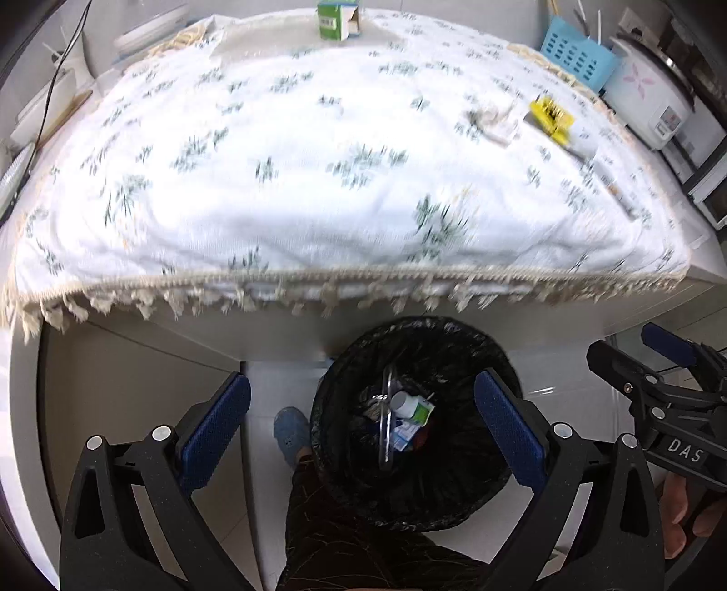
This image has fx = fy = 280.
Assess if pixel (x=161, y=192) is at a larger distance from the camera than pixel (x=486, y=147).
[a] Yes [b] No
[b] No
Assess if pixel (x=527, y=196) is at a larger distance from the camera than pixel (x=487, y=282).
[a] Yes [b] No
[b] No
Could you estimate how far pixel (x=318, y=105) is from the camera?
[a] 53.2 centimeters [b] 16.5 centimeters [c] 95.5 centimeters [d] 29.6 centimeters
[b] 16.5 centimeters
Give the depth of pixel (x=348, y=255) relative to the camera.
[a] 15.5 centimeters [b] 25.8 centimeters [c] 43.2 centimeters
[a] 15.5 centimeters
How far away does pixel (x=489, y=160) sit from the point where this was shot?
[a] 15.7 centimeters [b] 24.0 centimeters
[a] 15.7 centimeters
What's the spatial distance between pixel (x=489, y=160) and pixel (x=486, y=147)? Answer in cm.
1.5 centimeters
